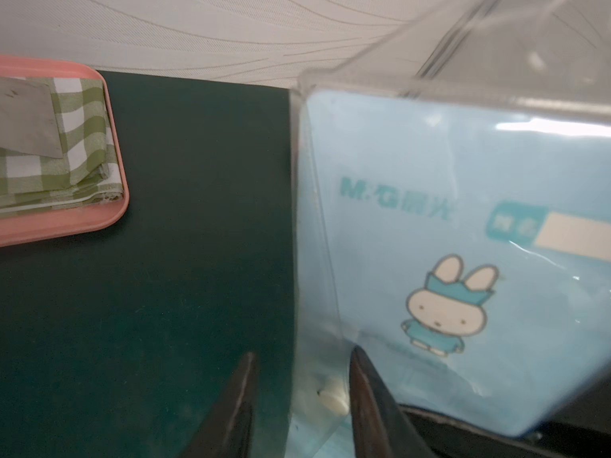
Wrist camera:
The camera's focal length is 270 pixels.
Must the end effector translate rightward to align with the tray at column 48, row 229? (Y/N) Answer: N
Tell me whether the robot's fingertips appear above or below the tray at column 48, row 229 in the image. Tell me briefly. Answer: In the image, the robot's fingertips are below the tray at column 48, row 229.
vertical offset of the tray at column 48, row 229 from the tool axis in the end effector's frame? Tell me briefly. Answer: It's 0.031 m down in the gripper's frame.
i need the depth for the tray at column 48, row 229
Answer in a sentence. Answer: The camera is 0.243 m from the tray at column 48, row 229.
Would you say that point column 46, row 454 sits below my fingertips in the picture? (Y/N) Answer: Y.
